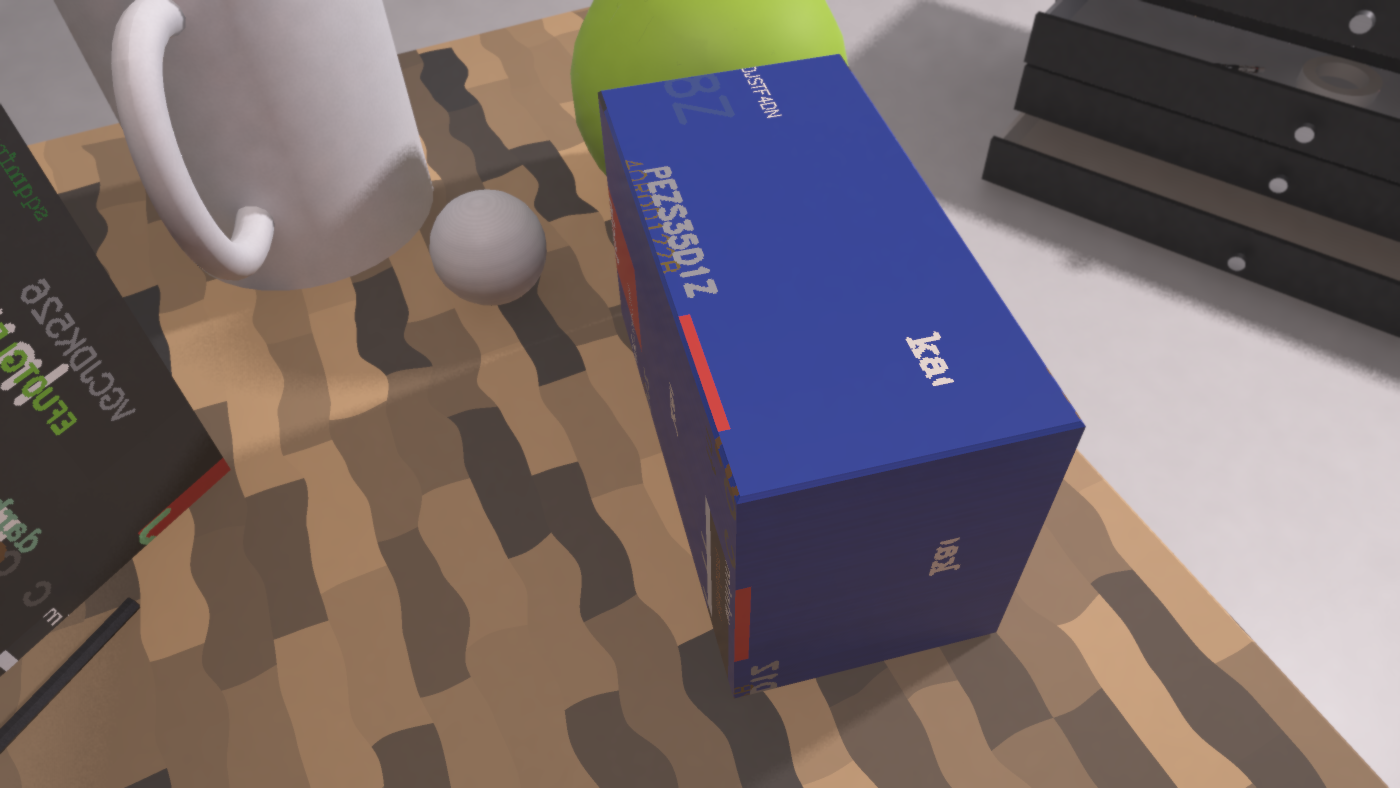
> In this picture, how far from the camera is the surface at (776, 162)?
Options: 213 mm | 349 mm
213 mm
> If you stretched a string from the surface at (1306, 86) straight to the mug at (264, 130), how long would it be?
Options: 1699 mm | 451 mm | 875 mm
1699 mm
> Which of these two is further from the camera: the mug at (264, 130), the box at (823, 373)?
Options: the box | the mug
the mug
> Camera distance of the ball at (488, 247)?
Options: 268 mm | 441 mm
268 mm
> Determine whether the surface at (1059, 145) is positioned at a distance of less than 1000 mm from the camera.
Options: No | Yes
No
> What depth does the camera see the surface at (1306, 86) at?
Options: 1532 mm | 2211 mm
1532 mm
